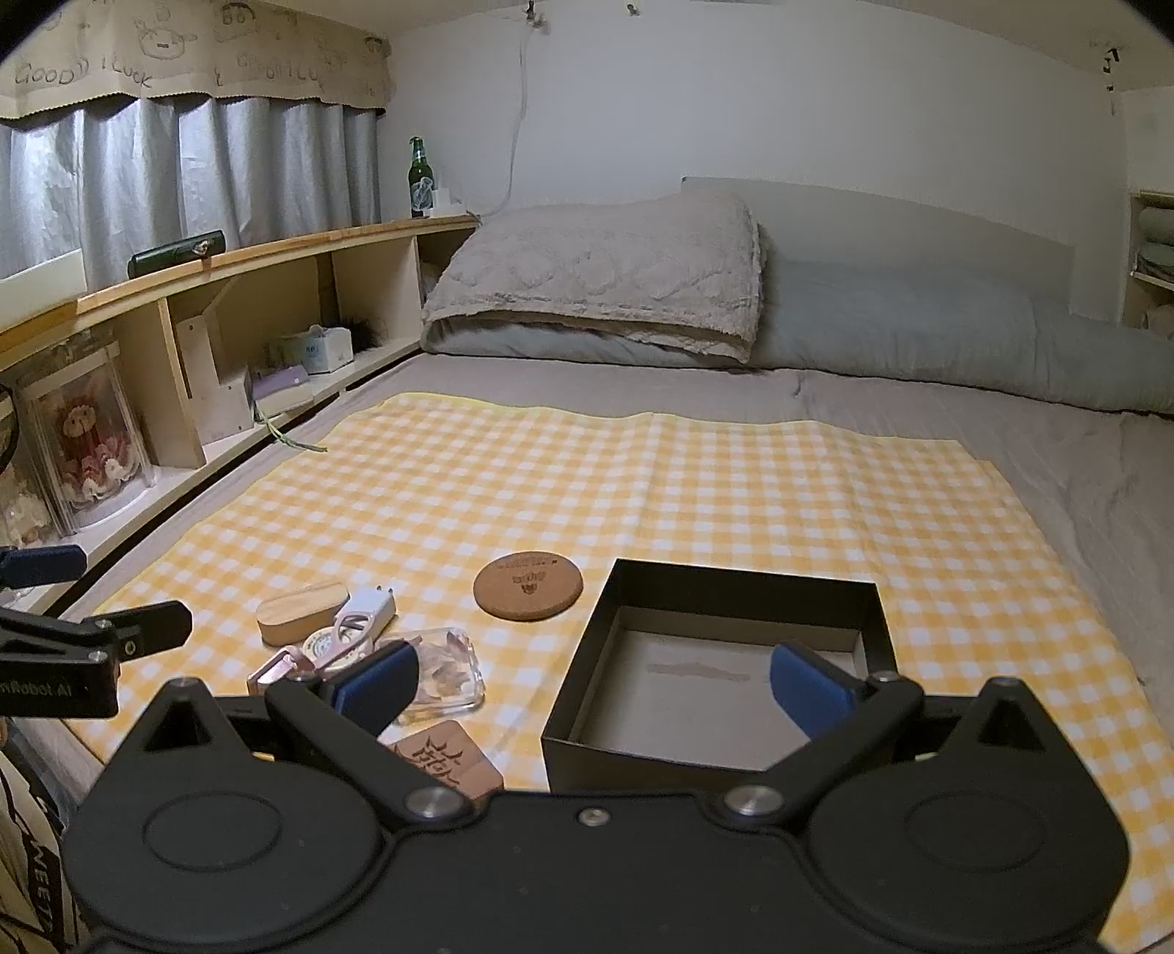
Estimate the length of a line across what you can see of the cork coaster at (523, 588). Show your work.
Real span ≈ 10.0 cm
Opposite edges: (473, 586), (582, 586)
Span in the image = 582 - 473 = 109 px
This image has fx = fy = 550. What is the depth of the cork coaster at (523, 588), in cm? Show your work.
Distance = focal length * real span / span in the image = 550 * 10.0 / 109 = 50.5 cm
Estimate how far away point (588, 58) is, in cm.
108.7
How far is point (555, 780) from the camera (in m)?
0.281
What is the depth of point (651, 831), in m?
0.051
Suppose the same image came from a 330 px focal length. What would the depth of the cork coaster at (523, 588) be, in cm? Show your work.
Distance = focal length * real span / span in the image = 330 * 10.0 / 109 = 30.3 cm
